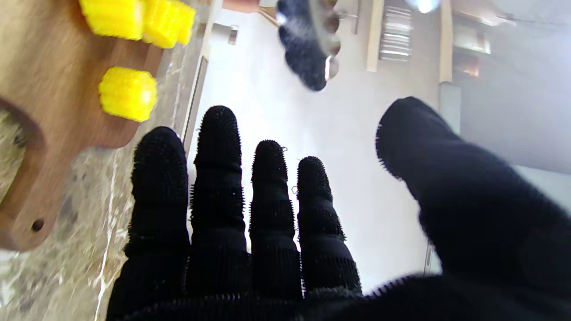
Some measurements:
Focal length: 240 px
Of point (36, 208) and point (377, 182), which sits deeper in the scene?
Point (377, 182).
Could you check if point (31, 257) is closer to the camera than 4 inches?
No.
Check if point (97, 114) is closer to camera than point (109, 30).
No.
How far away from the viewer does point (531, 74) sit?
~25.5 inches.
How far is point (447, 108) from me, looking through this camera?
~25.2 inches.
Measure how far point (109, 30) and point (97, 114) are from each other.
~3.1 inches.
